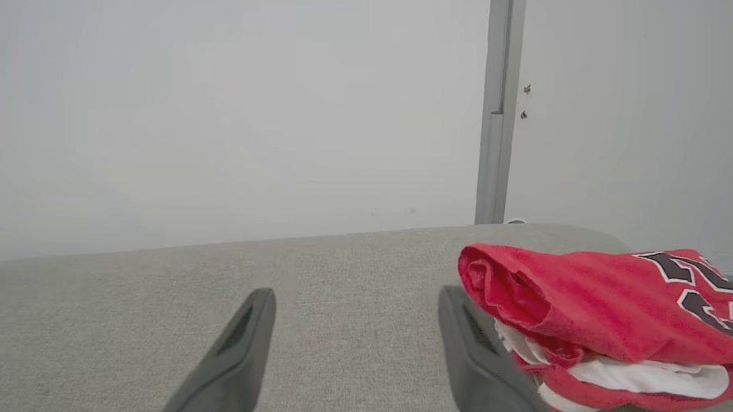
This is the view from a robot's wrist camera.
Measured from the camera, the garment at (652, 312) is 25.8 cm away.
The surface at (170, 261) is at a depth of 42.0 cm.
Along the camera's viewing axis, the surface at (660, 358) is 24.4 cm out.
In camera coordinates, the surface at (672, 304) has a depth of 26.6 cm.
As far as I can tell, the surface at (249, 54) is 54.3 cm from the camera.
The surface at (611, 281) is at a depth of 27.5 cm.
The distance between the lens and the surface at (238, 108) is 57.0 cm.
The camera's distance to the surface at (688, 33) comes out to 63.0 cm.
